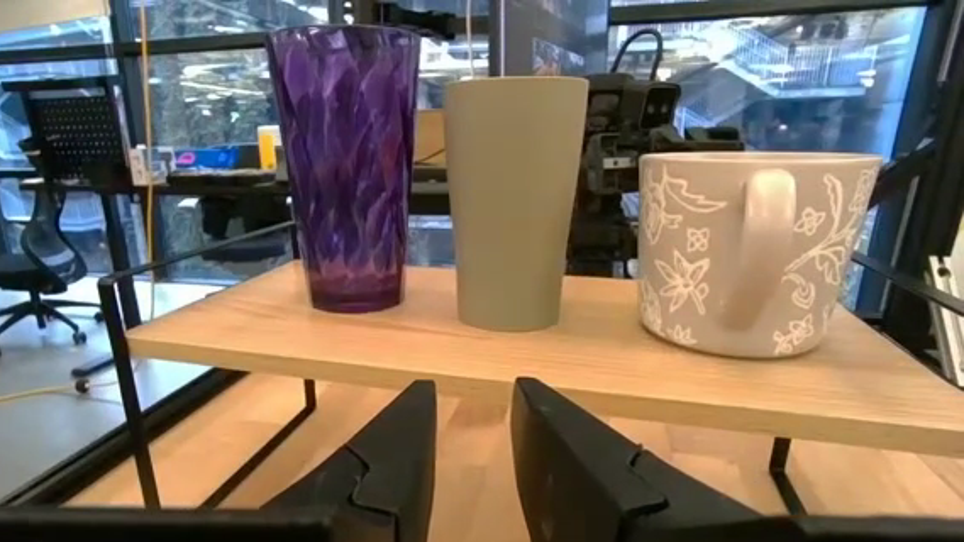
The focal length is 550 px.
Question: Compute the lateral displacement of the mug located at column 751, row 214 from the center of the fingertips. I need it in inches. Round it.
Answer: 5 in to the right, approximately.

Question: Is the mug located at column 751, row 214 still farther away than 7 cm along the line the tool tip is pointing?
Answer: Yes

